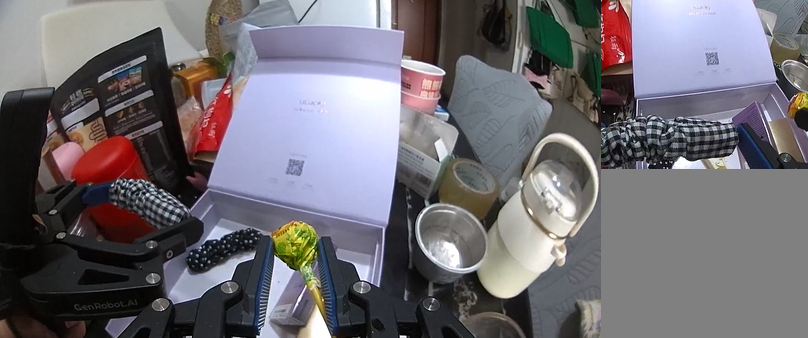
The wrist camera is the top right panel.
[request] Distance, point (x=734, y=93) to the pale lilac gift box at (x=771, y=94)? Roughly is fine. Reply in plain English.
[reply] About 8 cm.
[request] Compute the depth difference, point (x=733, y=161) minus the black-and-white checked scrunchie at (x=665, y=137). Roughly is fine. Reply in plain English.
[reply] Point (x=733, y=161) sits 13 cm further back.
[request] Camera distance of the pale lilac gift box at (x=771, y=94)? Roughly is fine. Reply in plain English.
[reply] The pale lilac gift box at (x=771, y=94) sits about 27 cm away.
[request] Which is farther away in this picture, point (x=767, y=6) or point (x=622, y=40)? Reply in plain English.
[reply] Point (x=767, y=6), by depth.
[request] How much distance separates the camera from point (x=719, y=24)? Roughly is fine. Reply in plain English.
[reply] It's about 25 cm away.
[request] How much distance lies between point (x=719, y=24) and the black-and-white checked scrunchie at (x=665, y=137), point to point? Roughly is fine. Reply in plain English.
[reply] 21 cm or so.
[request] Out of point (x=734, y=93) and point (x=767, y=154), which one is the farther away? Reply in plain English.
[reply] Point (x=734, y=93) is farther.
